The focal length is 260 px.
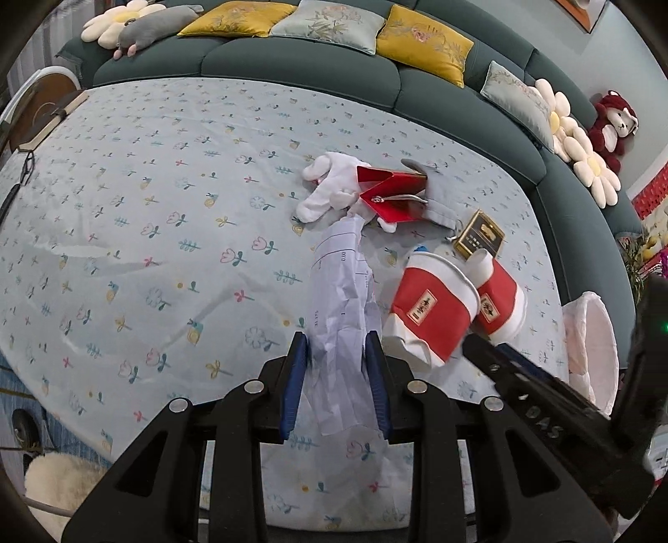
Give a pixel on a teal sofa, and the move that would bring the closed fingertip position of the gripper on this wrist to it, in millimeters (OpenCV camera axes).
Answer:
(292, 63), offset (-135, -701, 486)

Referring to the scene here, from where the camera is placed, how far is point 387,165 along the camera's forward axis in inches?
12.72

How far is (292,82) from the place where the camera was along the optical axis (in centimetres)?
65.1

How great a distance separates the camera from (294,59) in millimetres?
615

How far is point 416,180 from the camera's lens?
0.240 m

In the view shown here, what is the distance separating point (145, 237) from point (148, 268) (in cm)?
3.6

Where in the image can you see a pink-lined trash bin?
(593,347)

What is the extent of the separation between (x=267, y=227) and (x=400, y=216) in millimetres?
131

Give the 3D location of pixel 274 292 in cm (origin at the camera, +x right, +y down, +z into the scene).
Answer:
(-5.0, 1.7, 20.7)

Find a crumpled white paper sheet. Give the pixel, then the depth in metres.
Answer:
(340,293), 0.117 metres

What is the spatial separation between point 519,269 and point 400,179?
229mm

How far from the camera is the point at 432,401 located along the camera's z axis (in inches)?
2.67

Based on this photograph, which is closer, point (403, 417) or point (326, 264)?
point (403, 417)

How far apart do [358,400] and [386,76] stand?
920 millimetres

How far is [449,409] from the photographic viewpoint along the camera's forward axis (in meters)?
0.064

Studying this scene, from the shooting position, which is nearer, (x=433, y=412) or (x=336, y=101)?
(x=433, y=412)

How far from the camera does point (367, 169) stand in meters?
0.241

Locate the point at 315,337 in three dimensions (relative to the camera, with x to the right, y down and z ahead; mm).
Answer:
(-9, 30, 115)

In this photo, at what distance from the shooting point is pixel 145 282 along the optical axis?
0.180m

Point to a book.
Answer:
(50, 125)

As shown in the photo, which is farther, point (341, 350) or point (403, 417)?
point (341, 350)
